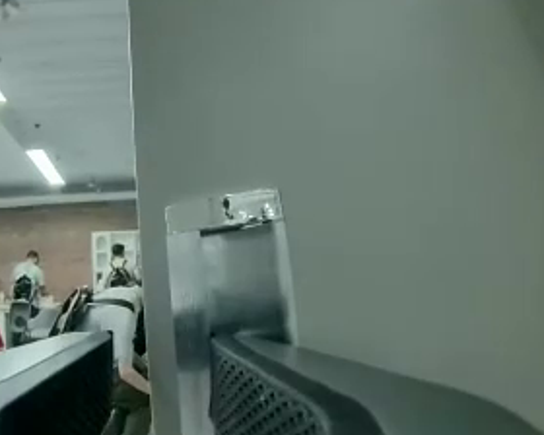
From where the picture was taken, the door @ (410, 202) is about 0.11 metres away.
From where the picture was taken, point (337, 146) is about 0.11 metres away.
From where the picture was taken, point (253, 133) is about 0.11 metres away.
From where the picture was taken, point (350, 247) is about 0.11 metres away.
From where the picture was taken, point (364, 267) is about 0.11 metres away.
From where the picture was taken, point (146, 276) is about 0.11 metres away.
